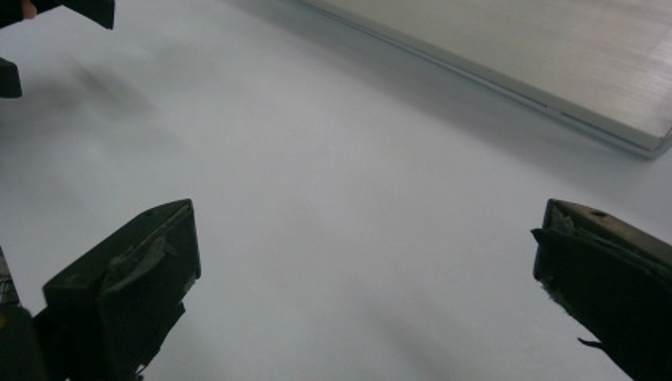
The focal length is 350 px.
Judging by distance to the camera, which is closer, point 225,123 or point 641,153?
point 641,153

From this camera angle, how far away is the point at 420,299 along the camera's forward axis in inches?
6.59

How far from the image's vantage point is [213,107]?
0.884 feet

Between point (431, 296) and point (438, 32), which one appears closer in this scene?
point (431, 296)

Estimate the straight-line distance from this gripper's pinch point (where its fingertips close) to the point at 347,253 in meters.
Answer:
0.078

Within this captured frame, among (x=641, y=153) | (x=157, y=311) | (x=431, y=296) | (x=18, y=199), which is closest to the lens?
(x=157, y=311)

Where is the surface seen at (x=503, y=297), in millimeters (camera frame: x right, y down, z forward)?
(80, 51, 163)

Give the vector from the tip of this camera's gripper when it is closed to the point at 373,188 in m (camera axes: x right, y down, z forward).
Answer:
(0.014, -0.008, 0.096)

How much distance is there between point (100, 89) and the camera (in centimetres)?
29.8

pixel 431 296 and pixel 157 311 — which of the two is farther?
pixel 431 296

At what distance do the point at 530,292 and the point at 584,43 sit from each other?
0.631ft

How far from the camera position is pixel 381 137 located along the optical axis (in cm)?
23.2

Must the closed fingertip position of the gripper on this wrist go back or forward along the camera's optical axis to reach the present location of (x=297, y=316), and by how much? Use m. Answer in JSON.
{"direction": "forward", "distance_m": 0.057}

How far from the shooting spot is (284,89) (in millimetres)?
274

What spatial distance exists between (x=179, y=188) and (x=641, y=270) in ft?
0.744

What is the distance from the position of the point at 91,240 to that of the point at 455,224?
215 millimetres

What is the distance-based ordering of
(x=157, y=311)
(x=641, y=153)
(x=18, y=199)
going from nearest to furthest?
(x=157, y=311) < (x=641, y=153) < (x=18, y=199)

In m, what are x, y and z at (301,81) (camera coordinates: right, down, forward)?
(-0.027, -0.087, 0.277)

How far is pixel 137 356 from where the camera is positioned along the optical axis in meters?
0.063

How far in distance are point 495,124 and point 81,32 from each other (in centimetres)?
41.6

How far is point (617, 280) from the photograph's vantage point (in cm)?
6.7

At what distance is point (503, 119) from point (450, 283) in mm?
123

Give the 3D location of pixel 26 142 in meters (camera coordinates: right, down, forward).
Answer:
(-0.240, -0.037, 0.266)

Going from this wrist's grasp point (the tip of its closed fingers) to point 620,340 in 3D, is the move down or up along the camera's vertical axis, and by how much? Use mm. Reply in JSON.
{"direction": "down", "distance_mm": 23}

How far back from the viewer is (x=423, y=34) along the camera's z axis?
27.1 centimetres

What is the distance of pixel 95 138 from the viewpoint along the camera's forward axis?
26.2 cm

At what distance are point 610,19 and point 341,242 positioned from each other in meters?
0.263
